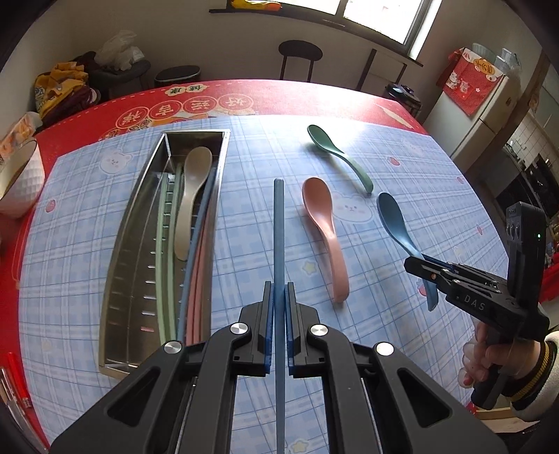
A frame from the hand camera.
Point (199, 164) and point (212, 191): which is further from the camera?
[A] point (199, 164)
[B] point (212, 191)
-> [A]
Estimate depth: point (155, 183).
[A] 5.5 cm
[B] 8.9 cm
[C] 14.3 cm
[D] 23.0 cm
-> [D]
Measure how much further back point (309, 53) is relative to point (389, 281).
[A] 64.3 cm
[B] 38.7 cm
-> [A]
Is point (104, 149) more in the foreground than point (275, 301)?
[A] No
[B] Yes
-> [A]
Based on this photo, what's the distance between point (199, 164) and point (104, 149)?
[A] 20.8 cm
[B] 12.0 cm
-> [A]
I'd like to know the distance between point (275, 301) and point (309, 53).
[A] 279.2 cm
[B] 128.6 cm
-> [B]
